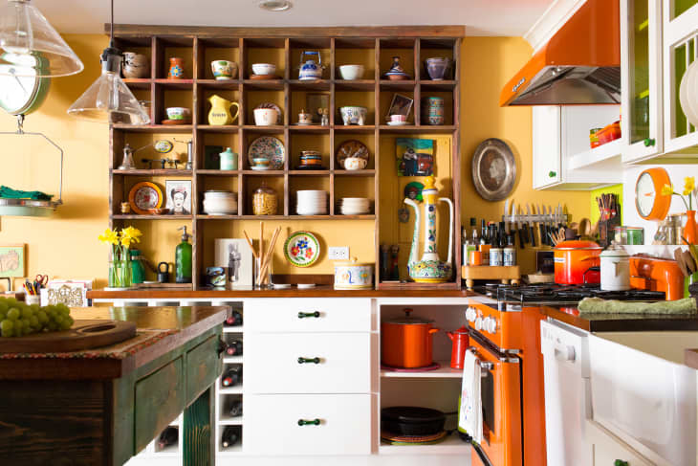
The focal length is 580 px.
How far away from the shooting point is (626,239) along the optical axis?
2949 millimetres

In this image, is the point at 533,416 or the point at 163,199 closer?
the point at 533,416

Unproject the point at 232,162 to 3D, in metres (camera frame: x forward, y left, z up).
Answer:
(3.51, 0.71, 0.43)

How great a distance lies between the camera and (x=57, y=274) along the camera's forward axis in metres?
3.65

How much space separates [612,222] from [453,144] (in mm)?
1033

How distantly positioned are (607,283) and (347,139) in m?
1.86

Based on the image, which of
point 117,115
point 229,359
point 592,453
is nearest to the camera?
point 592,453

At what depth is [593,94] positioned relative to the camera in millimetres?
2912

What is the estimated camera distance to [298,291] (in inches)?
124

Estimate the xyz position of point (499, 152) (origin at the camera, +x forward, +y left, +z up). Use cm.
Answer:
(367, -96, 51)

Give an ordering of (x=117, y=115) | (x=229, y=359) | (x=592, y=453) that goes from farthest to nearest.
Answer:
(x=229, y=359)
(x=117, y=115)
(x=592, y=453)

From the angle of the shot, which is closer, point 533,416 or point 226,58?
point 533,416

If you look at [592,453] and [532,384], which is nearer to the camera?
[592,453]

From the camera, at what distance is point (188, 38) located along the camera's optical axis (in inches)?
139

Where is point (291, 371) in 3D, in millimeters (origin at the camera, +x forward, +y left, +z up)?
(3125, 314, -753)

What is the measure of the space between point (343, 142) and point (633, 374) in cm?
249

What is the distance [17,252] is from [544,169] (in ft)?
10.8

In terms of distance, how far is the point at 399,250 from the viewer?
366 cm

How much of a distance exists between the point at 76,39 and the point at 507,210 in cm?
296

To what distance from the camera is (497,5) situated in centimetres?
321

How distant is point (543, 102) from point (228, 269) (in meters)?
2.08

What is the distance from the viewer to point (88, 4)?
10.5 ft

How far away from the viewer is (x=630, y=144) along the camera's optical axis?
229 centimetres
